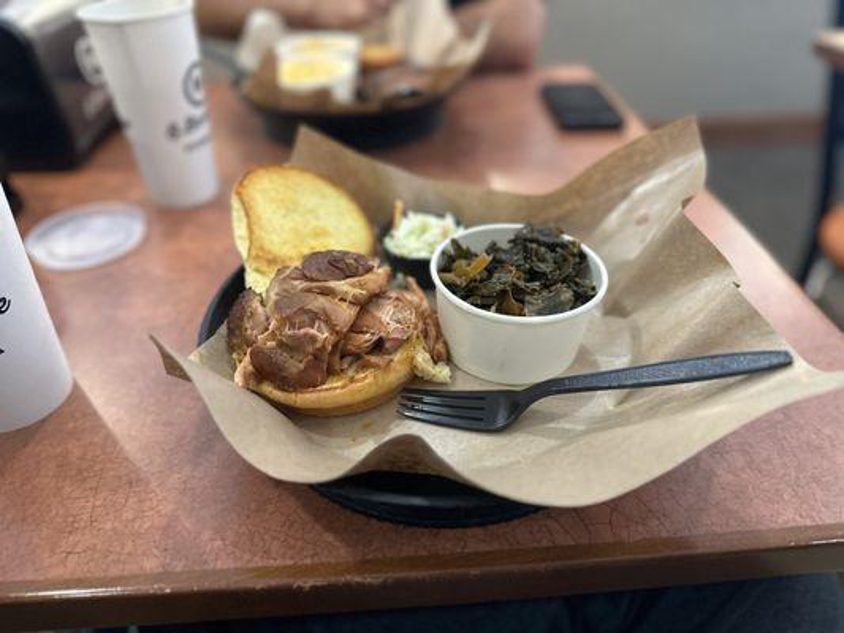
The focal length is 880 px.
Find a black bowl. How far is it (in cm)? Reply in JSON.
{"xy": [360, 125], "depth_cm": 70.9}
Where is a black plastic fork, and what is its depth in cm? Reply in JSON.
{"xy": [627, 377], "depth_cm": 40.6}
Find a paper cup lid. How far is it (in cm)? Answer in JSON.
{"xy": [86, 236], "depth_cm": 61.2}
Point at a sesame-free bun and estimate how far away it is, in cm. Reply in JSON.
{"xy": [342, 386], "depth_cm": 42.3}
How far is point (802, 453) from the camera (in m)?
0.418
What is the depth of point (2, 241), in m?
0.396
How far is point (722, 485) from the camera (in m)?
0.405
